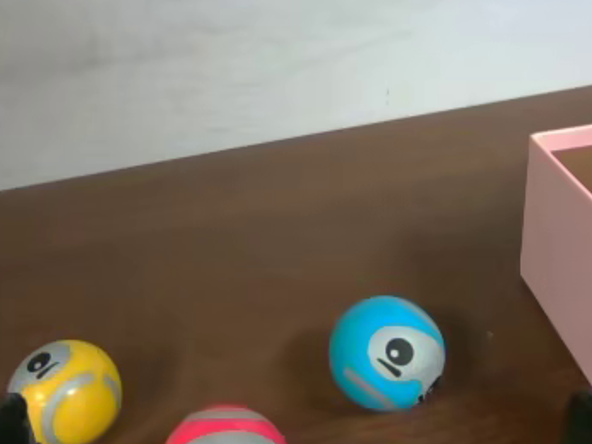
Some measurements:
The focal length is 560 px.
<question>If motion from the blue ball @ (388, 345)'s position to the yellow ball @ (65, 379)'s position continued one more equal step, would it end up to the right or left of the yellow ball @ (65, 379)?</question>
<answer>left</answer>
<question>Drawing a vertical line through the yellow ball @ (65, 379), how many of the blue ball @ (388, 345) and the yellow ball @ (65, 379) lie strictly to its left in the picture: one or none?</question>
<answer>none</answer>
